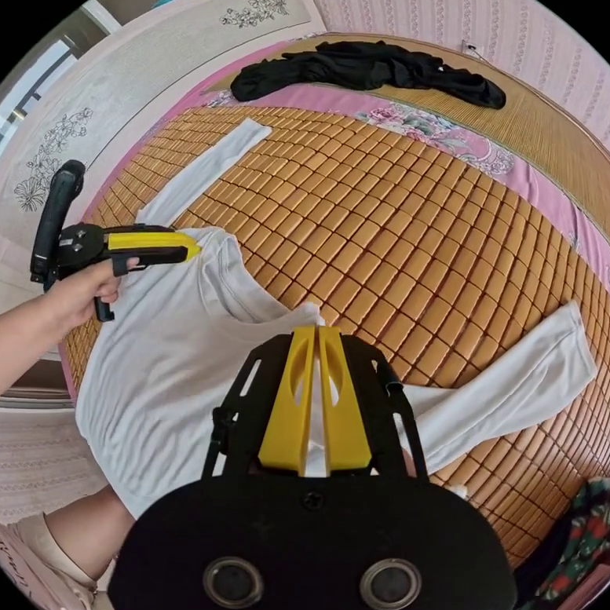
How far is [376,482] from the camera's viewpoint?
0.138 ft

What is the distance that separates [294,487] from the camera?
0.042 m

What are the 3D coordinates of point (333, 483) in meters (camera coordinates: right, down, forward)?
(0.007, 0.044, 0.043)

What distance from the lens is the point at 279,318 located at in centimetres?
25.1

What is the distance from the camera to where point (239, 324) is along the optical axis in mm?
264

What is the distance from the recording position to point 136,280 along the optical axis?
1.113ft

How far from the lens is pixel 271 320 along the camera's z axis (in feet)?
0.836

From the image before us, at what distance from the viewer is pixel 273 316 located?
0.257 metres

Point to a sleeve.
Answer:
(518,390)

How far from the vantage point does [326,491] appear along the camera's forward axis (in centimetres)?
4.1

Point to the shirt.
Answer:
(164,367)

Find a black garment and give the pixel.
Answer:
(368, 68)
